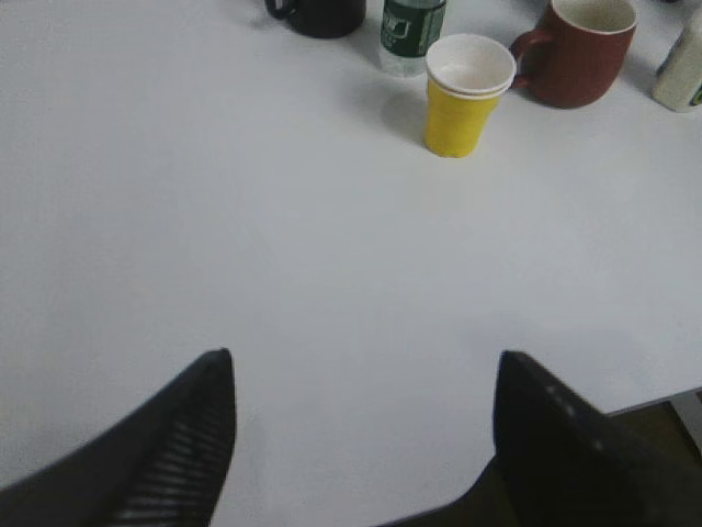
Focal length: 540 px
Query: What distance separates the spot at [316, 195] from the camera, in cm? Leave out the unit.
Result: 45.0
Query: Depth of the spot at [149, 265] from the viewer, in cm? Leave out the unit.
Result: 40.1
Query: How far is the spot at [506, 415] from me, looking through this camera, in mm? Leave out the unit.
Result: 111
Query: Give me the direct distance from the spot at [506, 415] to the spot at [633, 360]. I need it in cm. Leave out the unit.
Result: 31.2
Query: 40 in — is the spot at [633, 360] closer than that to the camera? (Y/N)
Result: Y
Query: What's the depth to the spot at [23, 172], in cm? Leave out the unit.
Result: 44.7
